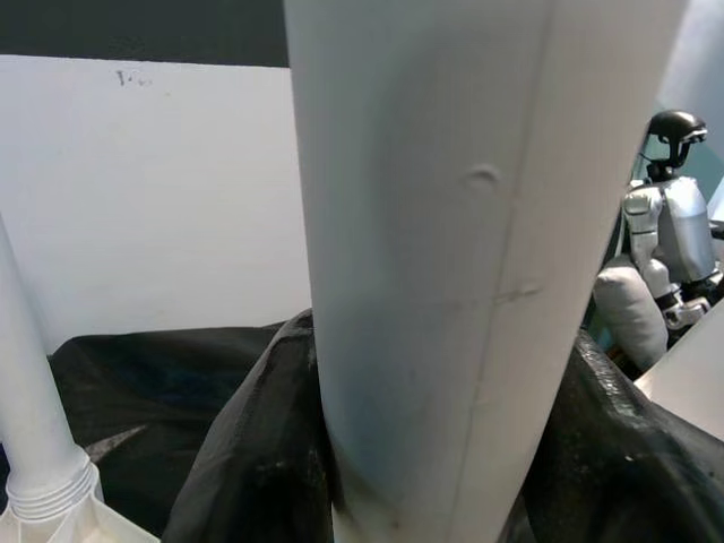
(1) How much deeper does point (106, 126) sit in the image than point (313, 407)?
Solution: 39.7cm
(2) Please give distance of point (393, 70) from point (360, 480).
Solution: 5.3cm
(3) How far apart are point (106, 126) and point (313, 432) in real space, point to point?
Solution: 50.2cm
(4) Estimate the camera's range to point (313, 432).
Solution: 6.0cm
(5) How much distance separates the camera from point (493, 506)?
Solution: 6.5cm
